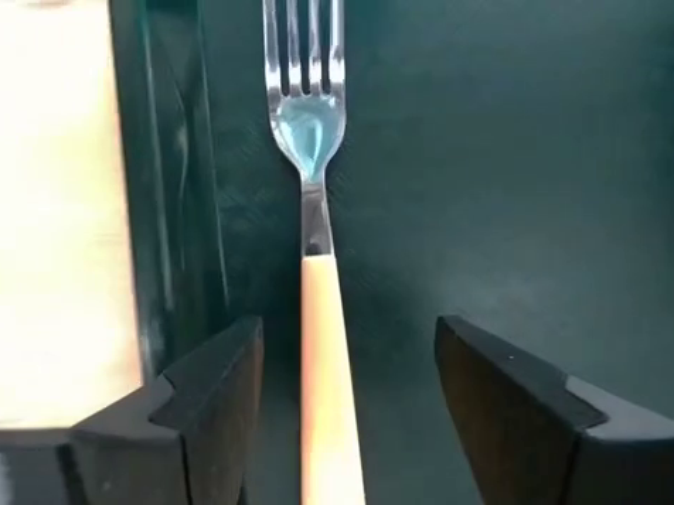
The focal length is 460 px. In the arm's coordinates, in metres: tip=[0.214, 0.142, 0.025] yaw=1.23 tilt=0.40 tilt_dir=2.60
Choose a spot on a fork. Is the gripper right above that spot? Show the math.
Fork: at (320, 283)
Going straight down, the gripper lands at: (340, 326)
Offset right in the image ≈ -0.006 m
Offset up in the image ≈ 0.013 m
Image right, in the arm's axes = (cos(yaw), sin(yaw)) = (cos(1.23), sin(1.23)) = (0.334, 0.942)
Image up, in the arm's axes = (-sin(yaw), cos(yaw)) = (-0.942, 0.334)
Move = offset right × image right + offset up × image up = -0.006 × (0.334, 0.942) + 0.013 × (-0.942, 0.334) = (-0.014, -0.001) m
New position = tip + move = (0.214, 0.142) + (-0.014, -0.001) = (0.200, 0.141) m
Length of the move = √((-0.014)² + (-0.001)²) = 0.014 m
Lined up (within 0.02 m)? 0.014 < 0.02, so yes
